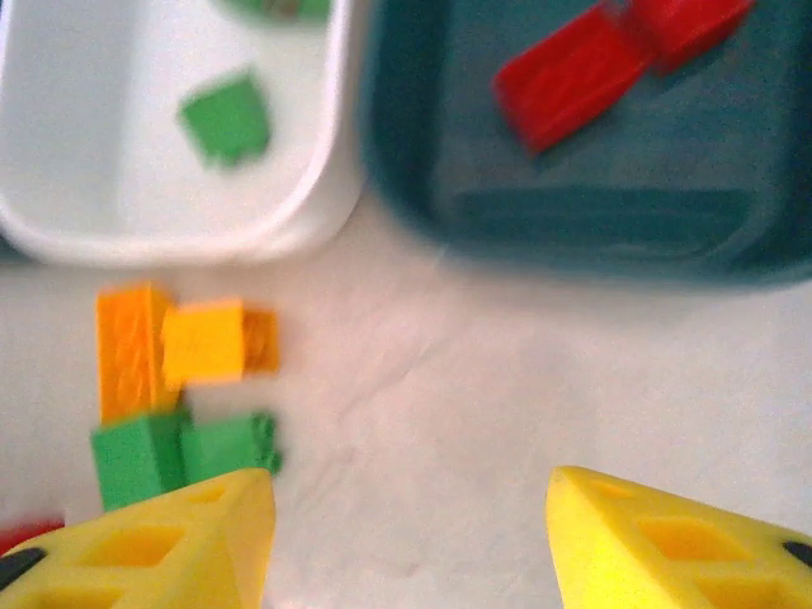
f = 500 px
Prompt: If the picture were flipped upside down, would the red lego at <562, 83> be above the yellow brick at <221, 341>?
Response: no

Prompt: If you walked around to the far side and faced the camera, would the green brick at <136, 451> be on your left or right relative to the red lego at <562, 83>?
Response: right

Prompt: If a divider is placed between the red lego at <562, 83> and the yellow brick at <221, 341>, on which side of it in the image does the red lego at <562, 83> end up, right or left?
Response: right

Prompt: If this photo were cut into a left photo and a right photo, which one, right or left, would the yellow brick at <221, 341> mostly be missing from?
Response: right

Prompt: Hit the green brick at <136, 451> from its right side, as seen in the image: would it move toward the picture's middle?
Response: no

